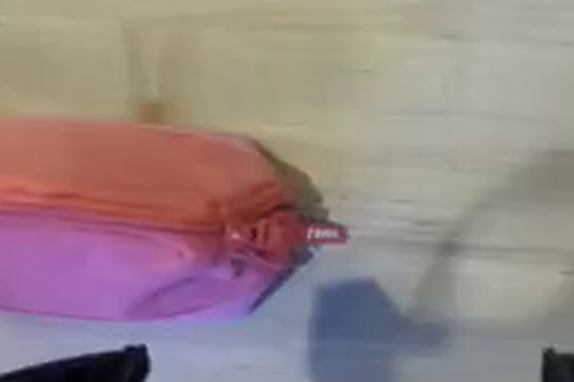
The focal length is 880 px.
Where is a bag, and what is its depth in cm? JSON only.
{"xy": [42, 217], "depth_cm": 30.9}
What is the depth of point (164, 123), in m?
0.39
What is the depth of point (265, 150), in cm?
38.5
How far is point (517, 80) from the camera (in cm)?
36.4
